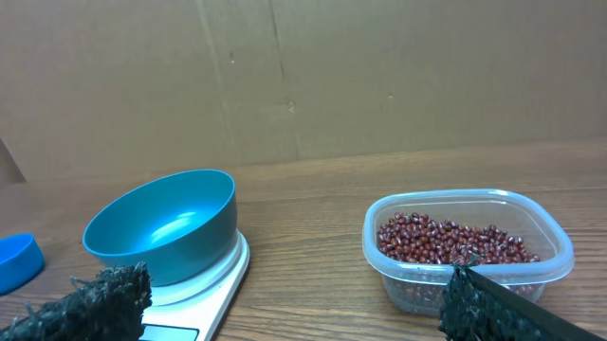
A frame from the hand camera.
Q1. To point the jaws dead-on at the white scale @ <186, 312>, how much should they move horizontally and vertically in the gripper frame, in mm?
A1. Left: 116 mm; down: 186 mm

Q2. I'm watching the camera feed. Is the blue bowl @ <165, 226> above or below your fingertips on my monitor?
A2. Above

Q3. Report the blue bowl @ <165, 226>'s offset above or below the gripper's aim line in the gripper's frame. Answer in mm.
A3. Down: 171 mm

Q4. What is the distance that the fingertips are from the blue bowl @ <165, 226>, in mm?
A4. ~369 mm

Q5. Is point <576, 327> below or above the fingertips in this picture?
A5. Below

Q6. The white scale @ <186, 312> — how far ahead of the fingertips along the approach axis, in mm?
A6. ~146 mm

